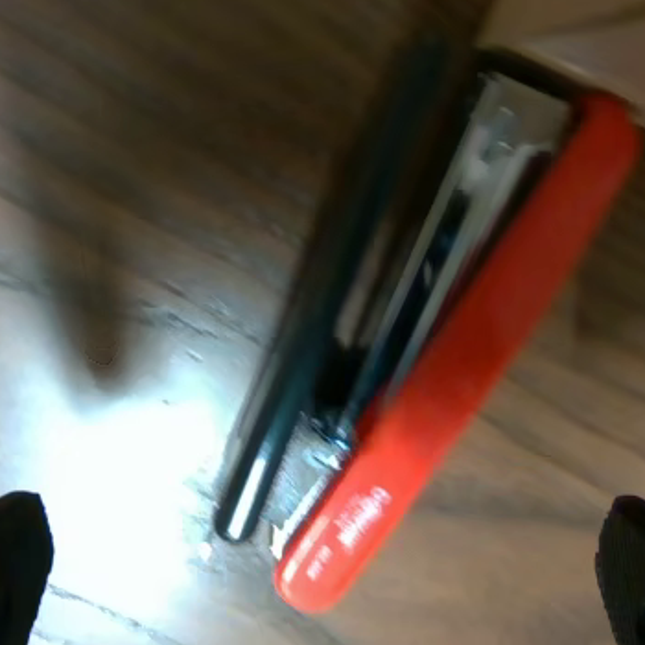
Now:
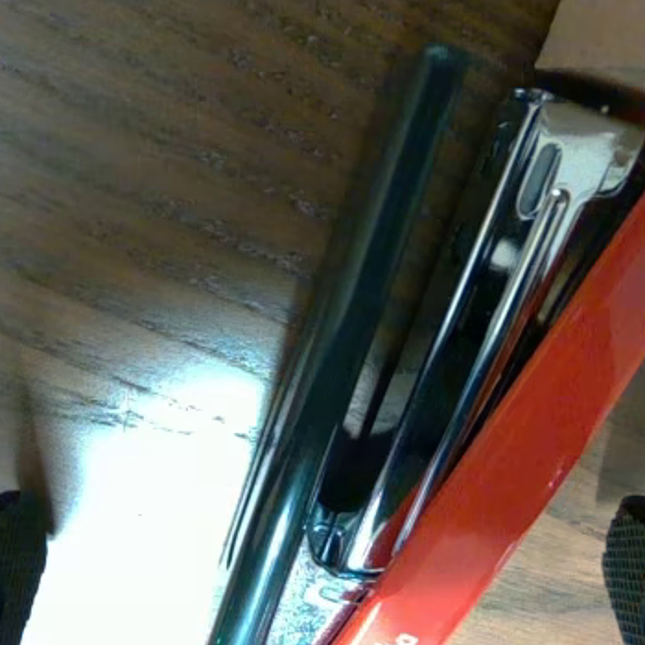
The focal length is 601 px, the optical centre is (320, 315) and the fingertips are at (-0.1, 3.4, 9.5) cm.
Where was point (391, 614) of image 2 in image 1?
[365, 471]
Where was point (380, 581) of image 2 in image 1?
[356, 449]
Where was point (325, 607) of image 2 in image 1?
[316, 468]
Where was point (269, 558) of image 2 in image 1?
[272, 430]
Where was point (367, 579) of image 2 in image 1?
[349, 446]
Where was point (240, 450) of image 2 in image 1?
[253, 351]
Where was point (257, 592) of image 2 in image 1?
[261, 456]
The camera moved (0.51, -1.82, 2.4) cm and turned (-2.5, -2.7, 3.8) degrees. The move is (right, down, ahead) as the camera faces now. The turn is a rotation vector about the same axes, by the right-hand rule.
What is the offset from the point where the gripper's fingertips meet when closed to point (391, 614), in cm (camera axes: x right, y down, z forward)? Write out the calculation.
Same point in image 1: (365, 471)
Lens distortion: small
Without the rotation = (365, 471) rotated by (2.5, 2.7, -3.8) degrees = (402, 440)
Disparity in y = 440 - 614 = -174 px
Pixels from centre = 440 - 315 = 125 px
Depth = (focal length · move down - pixels from centre · move ahead) / disparity = (601 · (-1.82) - 125 · 2.4) / (-174) = (-1093.82 - 300) / (-174) = -1393.82 / (-174) = 8.0 cm
Right of the camera = (x - centre x) · depth / focal length = (391 - 320) · 8.0 / 601 = 0.9 cm
Down from the camera = (y - centre y) · depth / focal length = (614 - 315) · 8.0 / 601 = 4.0 cm
Offset = (right, down, depth) - fingertips = (0.9, 4.0, 8.0) - (-0.1, 3.4, 9.5) = (1.0, 0.6, -1.5) cm
Would closing now pinch that exact spot? yes
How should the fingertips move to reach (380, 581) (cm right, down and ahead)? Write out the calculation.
Same point in image 1: (356, 449)
Lens distortion: small
Without the rotation = (356, 449) rotated by (2.5, 2.7, -3.8) degrees = (392, 419)
Disparity in y = 419 - 581 = -162 px
Pixels from centre = 419 - 315 = 104 px
Depth = (focal length · move down - pixels from centre · move ahead) / disparity = (601 · (-1.82) - 104 · 2.4) / (-162) = (-1093.82 - 249.6) / (-162) = -1343.42 / (-162) = 8.3 cm
Right of the camera = (x - centre x) · depth / focal length = (380 - 320) · 8.3 / 601 = 0.8 cm
Down from the camera = (y - centre y) · depth / focal length = (581 - 315) · 8.3 / 601 = 3.7 cm
Offset = (right, down, depth) - fingertips = (0.8, 3.7, 8.3) - (-0.1, 3.4, 9.5) = (0.9, 0.3, -1.2) cm
Would closing now pinch that exact spot? yes
